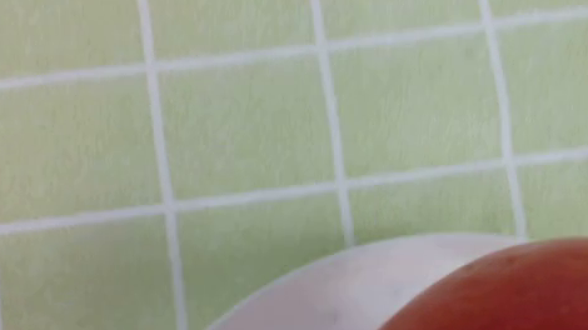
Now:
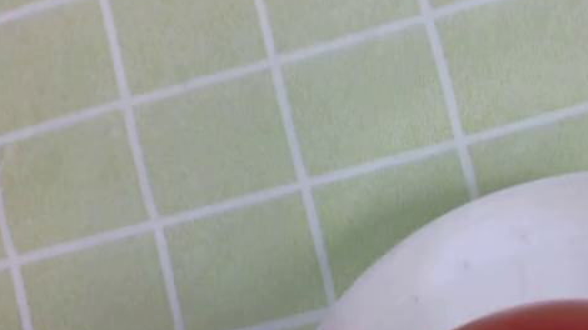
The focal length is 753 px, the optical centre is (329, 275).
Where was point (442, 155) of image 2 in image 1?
[321, 196]
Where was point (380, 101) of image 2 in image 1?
[262, 130]
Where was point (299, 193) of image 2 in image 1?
[162, 216]
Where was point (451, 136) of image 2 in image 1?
[332, 178]
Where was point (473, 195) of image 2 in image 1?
[349, 243]
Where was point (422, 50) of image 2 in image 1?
[311, 83]
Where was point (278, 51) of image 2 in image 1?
[157, 57]
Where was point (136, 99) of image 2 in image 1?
out of view
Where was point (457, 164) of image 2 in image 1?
[335, 208]
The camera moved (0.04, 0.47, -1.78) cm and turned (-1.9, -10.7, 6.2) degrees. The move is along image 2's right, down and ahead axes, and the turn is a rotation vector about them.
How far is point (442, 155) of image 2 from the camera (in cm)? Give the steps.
Match in image 1: (321, 196)
Lens distortion: small
Corrected for the turn = (321, 196) rotated by (1.9, 10.7, -6.2) degrees = (453, 163)
Shift in x = 453 - 442 = 11 px
Pixels from centre = 453 - 329 = 124 px
Depth = (focal length × move right - pixels from centre × move ahead) / shift = (753 × 0.04 - 124 × (-1.78)) / 11 = (30.12 - (-220.72)) / 11 = 250.84 / 11 = 22.8 cm
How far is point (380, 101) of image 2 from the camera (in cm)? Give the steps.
Match in image 1: (262, 130)
Lens distortion: small
Corrected for the turn = (262, 130) rotated by (1.9, 10.7, -6.2) degrees = (386, 105)
Shift in x = 386 - 380 = 6 px, too small to triangulate
Depth by eye ≈ 23.2 cm
